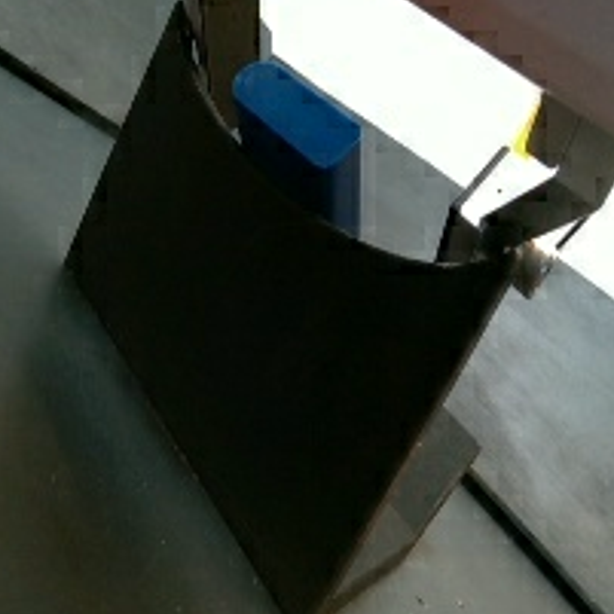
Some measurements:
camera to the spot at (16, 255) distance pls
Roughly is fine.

0.14 metres.

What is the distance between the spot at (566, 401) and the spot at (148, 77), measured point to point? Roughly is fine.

0.31 metres.

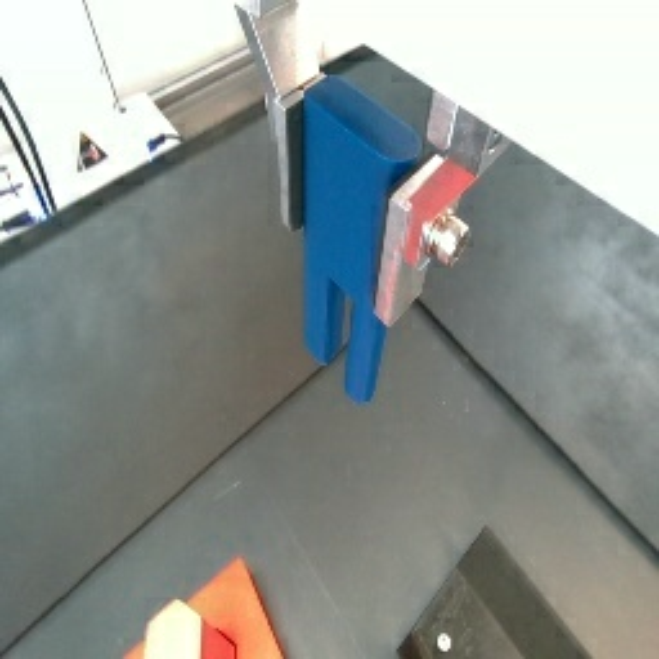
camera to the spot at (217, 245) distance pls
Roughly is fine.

0.40 metres.

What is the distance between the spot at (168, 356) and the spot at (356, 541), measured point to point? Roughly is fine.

0.22 metres.

